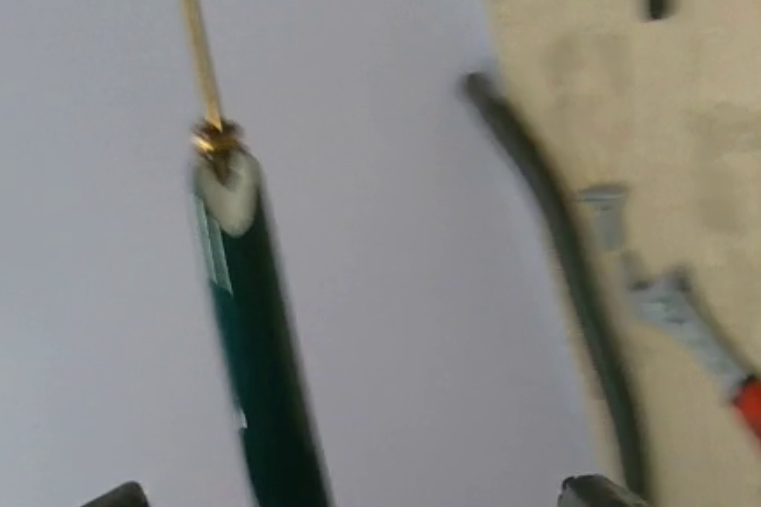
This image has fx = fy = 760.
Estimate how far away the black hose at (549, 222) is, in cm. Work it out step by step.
True size ≈ 32.2 cm
Endpoints: (490, 79), (645, 456)
Size in pixels = sqrt((645 - 490)^2 + (456 - 79)^2) = 408 px
Depth = focal length * true size / size in pixels = 760 * 32.2 / 408 = 60.0 cm
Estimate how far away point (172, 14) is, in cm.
54.1
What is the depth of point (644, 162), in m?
0.455
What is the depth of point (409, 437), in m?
0.690
